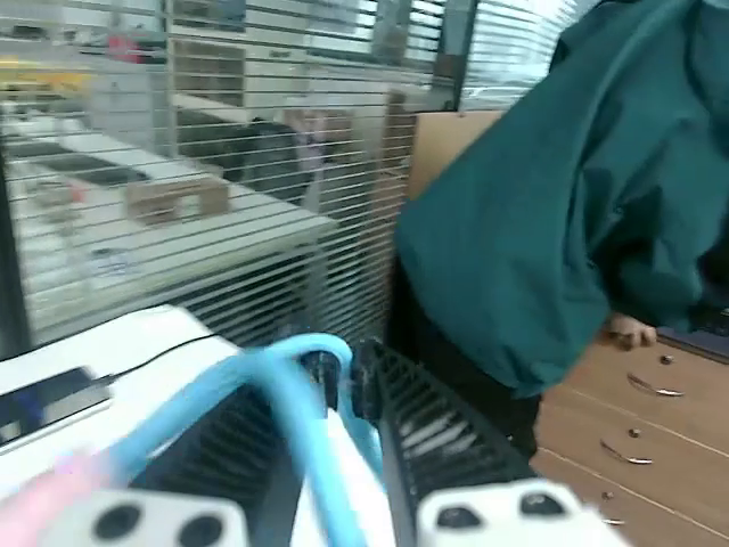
Input: What's the distance to the surface at x=439, y=97 from the camera position?
A. 27.9 centimetres
B. 56.3 centimetres
C. 229.2 centimetres
D. 113.5 centimetres
Output: D
Input: Is the surface at x=308, y=186 nearer to the camera than the surface at x=0, y=352, or the other way round?
A. the surface at x=0, y=352
B. the surface at x=308, y=186
Output: A
Input: Tell me the distance from the viewpoint to the surface at x=137, y=25.
A. 34.6 centimetres
B. 59.0 centimetres
Output: B
